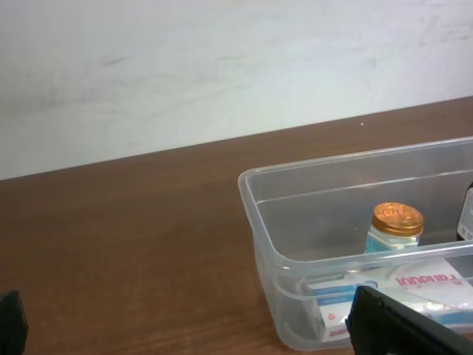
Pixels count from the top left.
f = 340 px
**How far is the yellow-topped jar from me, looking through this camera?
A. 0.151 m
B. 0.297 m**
B

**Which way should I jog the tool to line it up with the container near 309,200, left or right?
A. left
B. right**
B

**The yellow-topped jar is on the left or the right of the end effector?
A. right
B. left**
A

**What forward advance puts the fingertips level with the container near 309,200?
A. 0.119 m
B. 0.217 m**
B

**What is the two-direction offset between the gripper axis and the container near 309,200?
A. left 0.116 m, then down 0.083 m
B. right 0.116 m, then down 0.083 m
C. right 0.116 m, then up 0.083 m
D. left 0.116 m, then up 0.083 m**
B

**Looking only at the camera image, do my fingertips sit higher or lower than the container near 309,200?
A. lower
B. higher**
A

